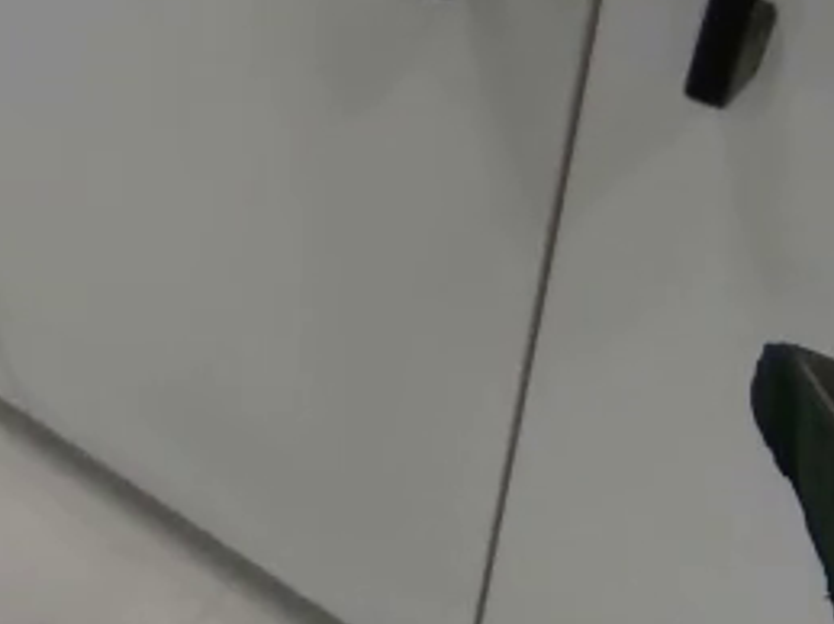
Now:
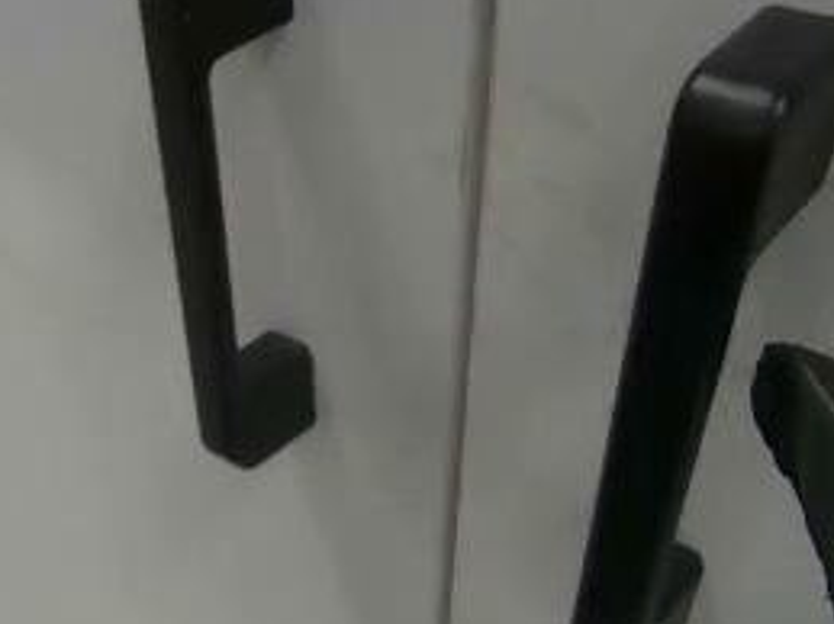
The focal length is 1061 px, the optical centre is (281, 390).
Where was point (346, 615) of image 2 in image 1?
[495, 128]
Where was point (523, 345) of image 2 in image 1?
out of view
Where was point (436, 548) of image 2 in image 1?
[577, 49]
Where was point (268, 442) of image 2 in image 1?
out of view
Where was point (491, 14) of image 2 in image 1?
out of view
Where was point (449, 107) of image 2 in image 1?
out of view
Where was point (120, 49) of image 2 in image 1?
out of view
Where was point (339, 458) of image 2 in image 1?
out of view
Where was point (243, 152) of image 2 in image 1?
out of view
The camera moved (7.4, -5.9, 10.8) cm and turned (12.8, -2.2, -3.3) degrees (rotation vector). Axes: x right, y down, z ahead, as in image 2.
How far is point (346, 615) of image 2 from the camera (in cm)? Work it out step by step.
Match in image 1: (495, 128)
Lens distortion: small
Without the rotation = (495, 128) rotated by (-12.8, 2.2, 3.3) degrees = (539, 382)
Shift in y = 382 - 615 = -233 px
Pixels from centre = 382 - 390 = -8 px
Depth = (focal length * move down - pixels from centre * move ahead) / shift = (1061 * (-5.9) - (-8) * 10.8) / (-233) = (-6259.9 - (-86.4)) / (-233) = -6173.5 / (-233) = 26.5 cm
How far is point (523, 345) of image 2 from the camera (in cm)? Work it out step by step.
Match in image 1: out of view, so can't triangulate
Depth by eye ~ 18.1 cm
